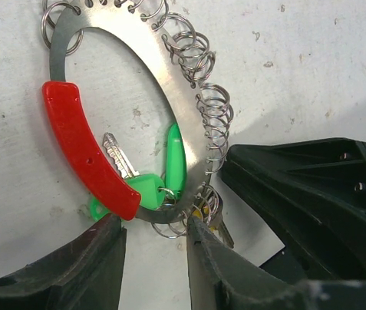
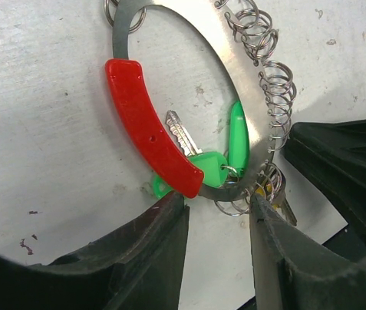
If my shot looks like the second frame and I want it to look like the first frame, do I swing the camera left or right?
Right.
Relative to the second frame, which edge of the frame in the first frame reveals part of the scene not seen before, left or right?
Right.
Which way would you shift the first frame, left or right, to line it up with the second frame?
Right.
